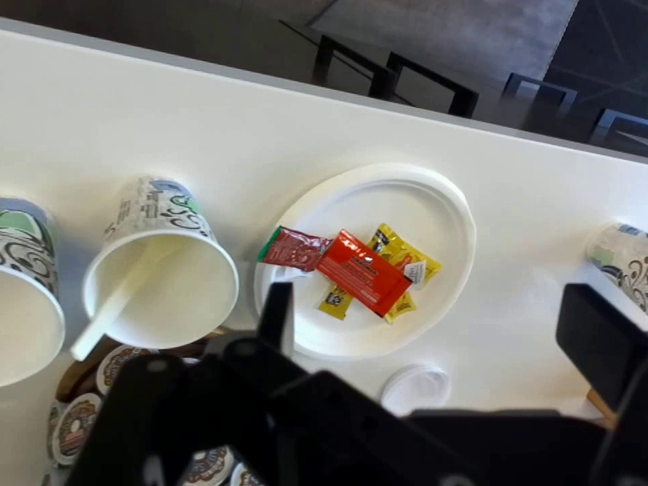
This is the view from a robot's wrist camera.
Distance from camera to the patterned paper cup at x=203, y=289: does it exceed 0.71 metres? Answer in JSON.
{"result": false}

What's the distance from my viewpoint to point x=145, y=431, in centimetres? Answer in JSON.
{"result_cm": 8.8}

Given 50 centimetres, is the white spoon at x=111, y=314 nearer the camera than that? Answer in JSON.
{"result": true}

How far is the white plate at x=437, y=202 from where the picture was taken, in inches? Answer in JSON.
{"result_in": 18.1}

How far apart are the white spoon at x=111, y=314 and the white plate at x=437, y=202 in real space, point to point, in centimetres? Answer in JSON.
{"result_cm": 29.5}

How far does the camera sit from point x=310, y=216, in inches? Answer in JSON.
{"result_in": 16.5}

